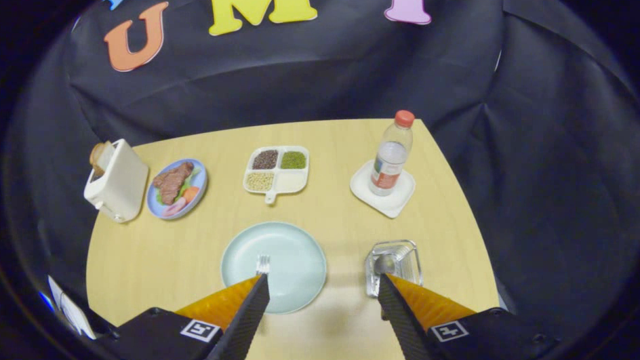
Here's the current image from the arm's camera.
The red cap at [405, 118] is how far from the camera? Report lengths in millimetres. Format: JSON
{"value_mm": 312}
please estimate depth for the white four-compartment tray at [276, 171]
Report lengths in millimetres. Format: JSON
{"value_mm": 508}
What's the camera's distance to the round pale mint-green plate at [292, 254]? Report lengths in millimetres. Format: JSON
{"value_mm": 379}
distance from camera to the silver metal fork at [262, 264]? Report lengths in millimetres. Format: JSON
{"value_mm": 364}
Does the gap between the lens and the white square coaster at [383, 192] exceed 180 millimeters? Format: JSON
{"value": true}
